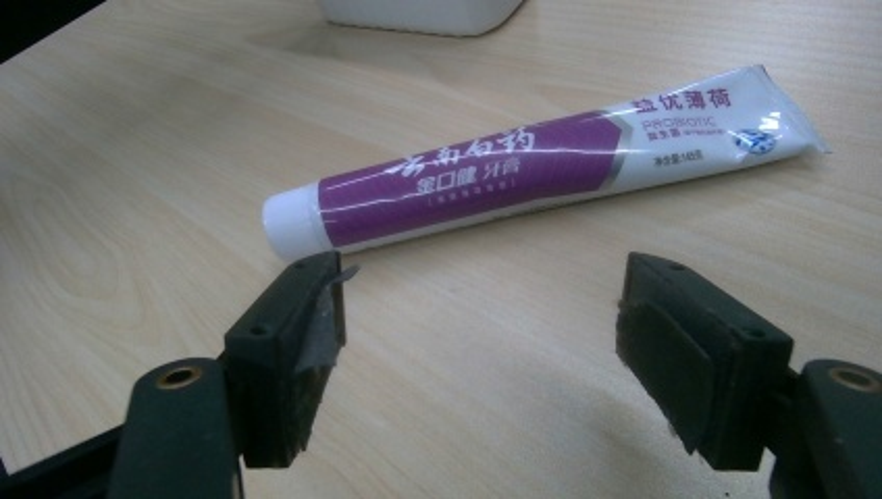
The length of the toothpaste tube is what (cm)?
~19.7 cm
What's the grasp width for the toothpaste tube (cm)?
~3.0 cm
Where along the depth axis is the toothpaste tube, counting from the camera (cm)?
~16.0 cm
